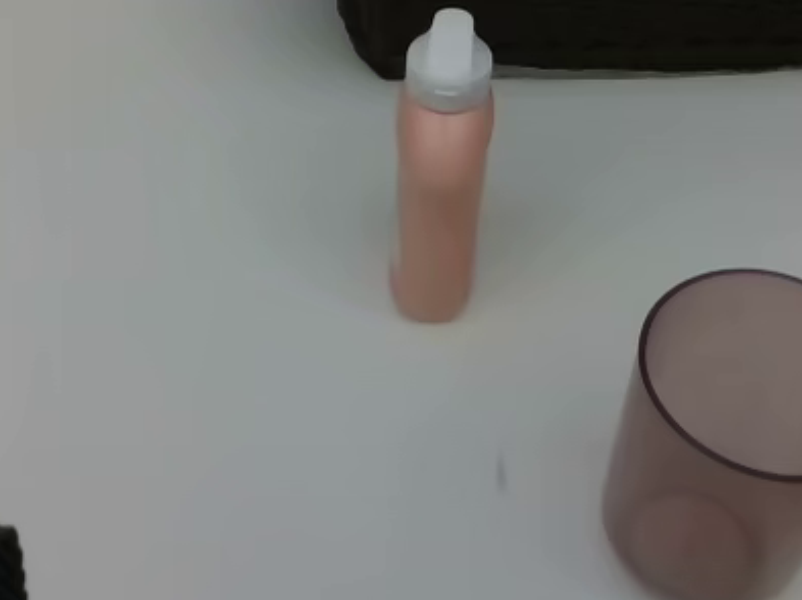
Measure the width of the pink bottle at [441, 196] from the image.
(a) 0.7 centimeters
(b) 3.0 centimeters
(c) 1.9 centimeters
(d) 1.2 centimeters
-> b
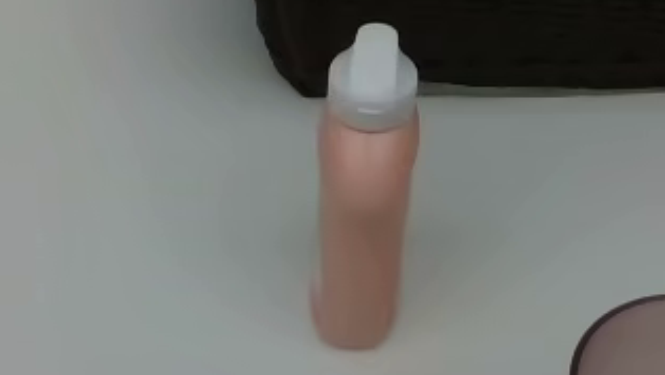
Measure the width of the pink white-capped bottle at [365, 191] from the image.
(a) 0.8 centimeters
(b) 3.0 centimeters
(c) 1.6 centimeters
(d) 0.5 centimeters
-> b
